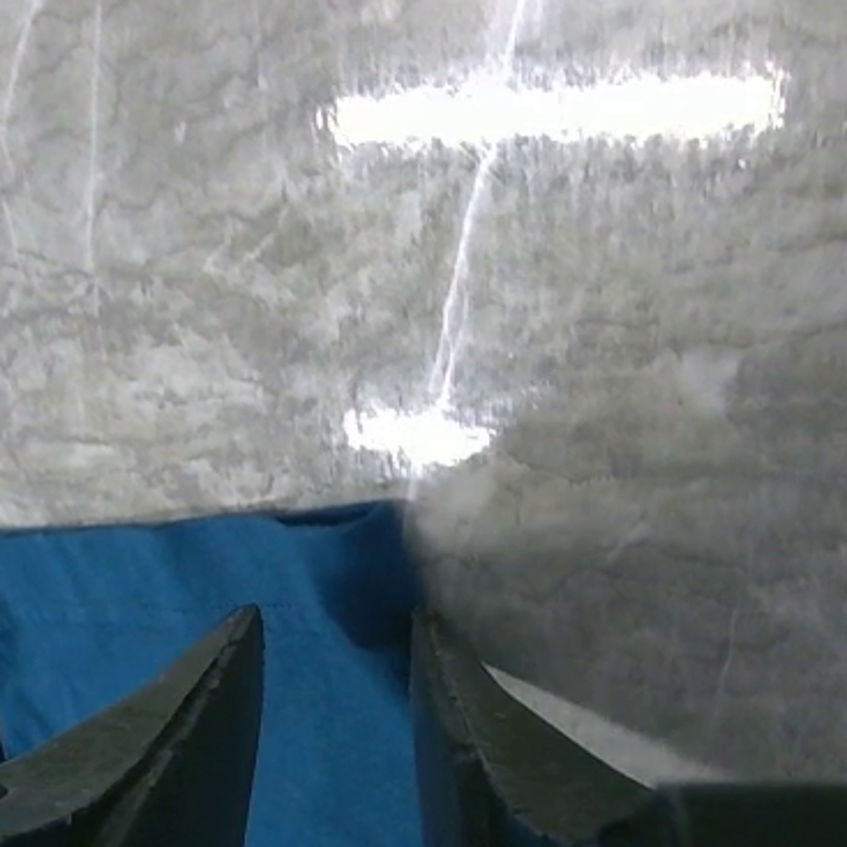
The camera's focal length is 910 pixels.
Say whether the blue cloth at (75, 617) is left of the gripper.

yes

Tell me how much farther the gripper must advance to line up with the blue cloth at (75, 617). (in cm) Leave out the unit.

4.1

